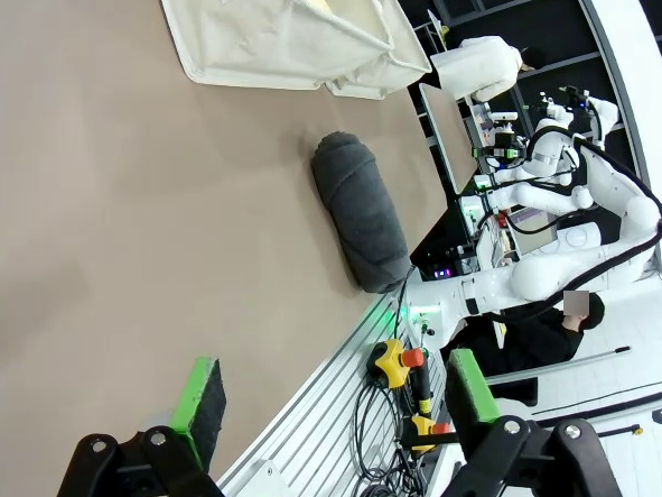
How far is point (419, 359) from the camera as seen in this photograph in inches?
31.18

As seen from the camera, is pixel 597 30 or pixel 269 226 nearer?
pixel 269 226

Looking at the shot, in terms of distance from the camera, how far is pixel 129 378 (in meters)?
0.234

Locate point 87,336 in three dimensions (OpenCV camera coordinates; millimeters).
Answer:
(-151, 54, 217)

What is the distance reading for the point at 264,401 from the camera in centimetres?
33.6

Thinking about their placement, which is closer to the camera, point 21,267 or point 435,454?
point 21,267

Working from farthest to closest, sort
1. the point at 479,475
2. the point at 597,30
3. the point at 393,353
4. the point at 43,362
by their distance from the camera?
the point at 597,30 > the point at 393,353 > the point at 43,362 > the point at 479,475

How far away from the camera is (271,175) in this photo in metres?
0.431

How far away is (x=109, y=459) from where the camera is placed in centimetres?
8.2

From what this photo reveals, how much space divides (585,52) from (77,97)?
456.9 centimetres

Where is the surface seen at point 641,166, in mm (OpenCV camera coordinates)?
(3244, -859, 3314)

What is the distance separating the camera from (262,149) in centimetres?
42.7

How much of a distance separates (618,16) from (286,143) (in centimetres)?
433.8

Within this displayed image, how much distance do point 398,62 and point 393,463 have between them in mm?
780

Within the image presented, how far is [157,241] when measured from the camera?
11.13 inches

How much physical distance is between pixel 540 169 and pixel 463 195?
99.3 cm

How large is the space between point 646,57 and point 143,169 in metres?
4.534

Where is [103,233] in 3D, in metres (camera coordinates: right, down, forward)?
(-0.152, -0.010, 0.244)

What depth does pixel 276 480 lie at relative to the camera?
485mm

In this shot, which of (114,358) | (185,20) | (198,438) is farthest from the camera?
(185,20)

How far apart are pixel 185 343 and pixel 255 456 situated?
28.7 cm

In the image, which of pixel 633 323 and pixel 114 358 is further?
pixel 633 323

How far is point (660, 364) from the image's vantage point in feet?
8.585
